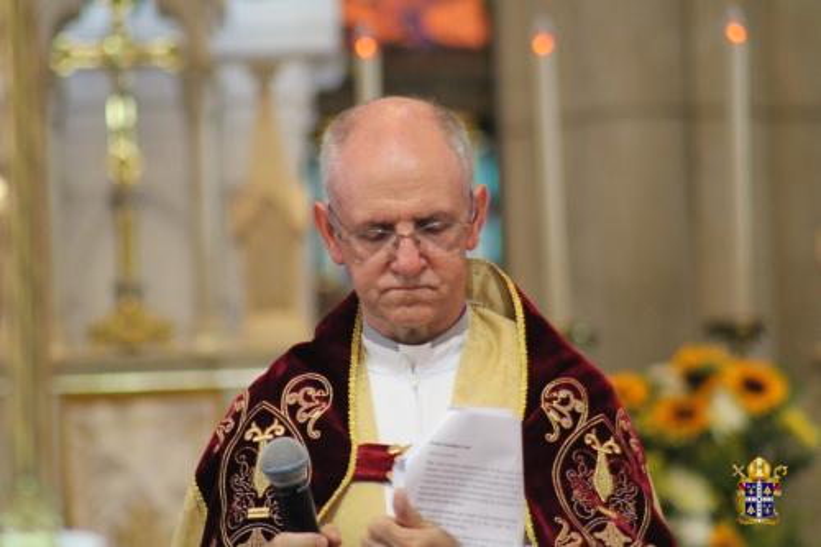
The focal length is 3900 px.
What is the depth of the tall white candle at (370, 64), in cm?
898.4
